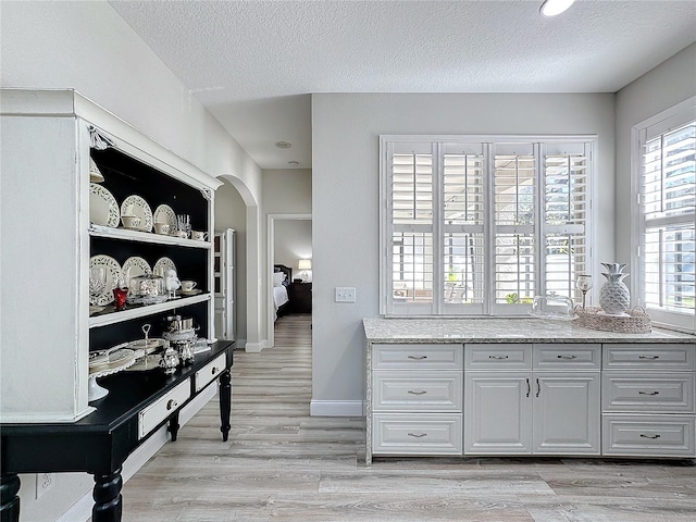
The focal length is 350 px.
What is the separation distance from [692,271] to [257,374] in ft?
13.3

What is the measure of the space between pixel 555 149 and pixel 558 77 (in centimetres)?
56

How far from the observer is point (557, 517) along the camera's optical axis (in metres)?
1.84

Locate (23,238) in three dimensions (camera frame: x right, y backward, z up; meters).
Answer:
(-1.19, -1.26, 0.08)

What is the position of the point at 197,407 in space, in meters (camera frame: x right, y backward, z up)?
(-1.38, -3.17, -1.34)

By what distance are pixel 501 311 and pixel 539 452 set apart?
1079mm

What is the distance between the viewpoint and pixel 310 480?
7.02 ft

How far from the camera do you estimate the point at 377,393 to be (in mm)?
2307

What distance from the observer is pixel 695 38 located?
225 centimetres

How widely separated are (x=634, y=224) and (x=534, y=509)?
2.29 meters

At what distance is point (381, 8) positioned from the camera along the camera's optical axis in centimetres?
198

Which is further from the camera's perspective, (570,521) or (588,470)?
(588,470)

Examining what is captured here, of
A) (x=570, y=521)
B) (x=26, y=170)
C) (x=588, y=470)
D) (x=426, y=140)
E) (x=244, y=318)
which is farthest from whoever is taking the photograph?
(x=244, y=318)

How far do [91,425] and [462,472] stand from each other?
2.06 meters

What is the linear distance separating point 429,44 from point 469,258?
1.65m

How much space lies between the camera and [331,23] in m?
2.10

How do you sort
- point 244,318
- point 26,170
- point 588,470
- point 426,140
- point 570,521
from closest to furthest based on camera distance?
point 26,170 → point 570,521 → point 588,470 → point 426,140 → point 244,318

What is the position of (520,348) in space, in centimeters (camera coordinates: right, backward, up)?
(115, -230, -58)

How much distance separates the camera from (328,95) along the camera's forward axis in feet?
9.82

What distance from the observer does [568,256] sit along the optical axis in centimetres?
298

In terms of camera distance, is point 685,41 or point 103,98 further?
point 685,41

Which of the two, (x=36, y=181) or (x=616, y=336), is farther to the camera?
(x=616, y=336)

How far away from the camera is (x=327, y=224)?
9.86 feet
